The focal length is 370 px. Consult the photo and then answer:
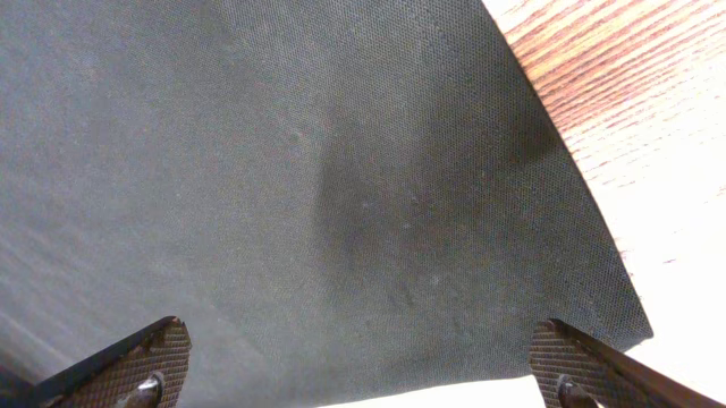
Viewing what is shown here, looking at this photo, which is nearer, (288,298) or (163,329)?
(163,329)

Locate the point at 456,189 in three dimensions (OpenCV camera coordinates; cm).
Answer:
(3.7, -0.5, 14.2)

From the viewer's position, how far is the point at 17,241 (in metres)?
0.241

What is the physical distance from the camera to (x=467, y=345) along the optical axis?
174 mm

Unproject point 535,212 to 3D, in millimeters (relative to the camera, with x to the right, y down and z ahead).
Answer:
(66, 4, 137)

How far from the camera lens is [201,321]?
22.3cm

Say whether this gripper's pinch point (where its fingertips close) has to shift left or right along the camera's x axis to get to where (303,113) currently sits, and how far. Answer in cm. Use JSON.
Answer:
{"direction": "left", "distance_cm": 2.2}

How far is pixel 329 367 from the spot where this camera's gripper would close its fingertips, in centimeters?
13.1

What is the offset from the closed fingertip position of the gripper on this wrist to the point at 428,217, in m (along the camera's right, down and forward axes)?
(0.028, -0.029, 0.055)

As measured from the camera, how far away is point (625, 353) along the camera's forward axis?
0.153 m

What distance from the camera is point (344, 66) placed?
0.133 m

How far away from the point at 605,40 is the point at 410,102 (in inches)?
2.40

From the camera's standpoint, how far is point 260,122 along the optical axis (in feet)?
0.499

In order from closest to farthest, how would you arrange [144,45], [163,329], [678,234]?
[163,329], [678,234], [144,45]

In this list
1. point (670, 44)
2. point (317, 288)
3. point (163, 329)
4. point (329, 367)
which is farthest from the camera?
point (329, 367)

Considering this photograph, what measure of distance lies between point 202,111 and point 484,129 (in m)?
0.116

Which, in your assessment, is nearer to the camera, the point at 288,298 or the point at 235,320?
the point at 288,298

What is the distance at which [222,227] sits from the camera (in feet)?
0.603

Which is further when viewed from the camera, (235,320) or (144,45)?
(235,320)

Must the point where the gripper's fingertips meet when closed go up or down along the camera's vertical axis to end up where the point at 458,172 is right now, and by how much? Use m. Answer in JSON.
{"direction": "up", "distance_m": 0.046}

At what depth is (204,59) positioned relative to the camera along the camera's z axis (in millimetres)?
146

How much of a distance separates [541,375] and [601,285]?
0.237 ft

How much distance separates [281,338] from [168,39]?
0.524ft

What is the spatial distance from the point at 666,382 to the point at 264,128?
14.3 centimetres

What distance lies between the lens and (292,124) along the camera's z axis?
0.148 metres

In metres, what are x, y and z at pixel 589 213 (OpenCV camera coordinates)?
(0.083, 0.004, 0.132)

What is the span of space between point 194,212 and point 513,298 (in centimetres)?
15.6
